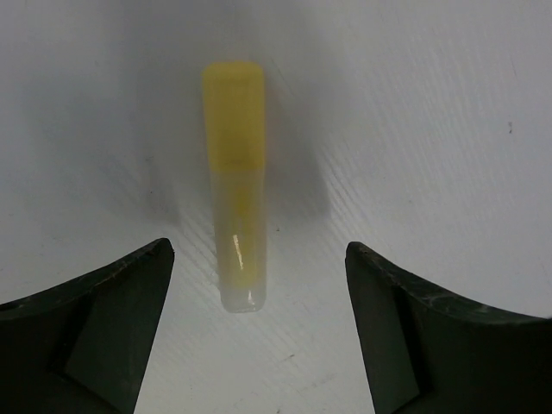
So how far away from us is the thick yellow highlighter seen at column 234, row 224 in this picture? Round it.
16 centimetres.
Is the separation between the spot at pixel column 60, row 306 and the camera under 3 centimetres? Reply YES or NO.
NO.
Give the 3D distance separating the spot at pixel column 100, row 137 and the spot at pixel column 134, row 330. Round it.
8 centimetres.
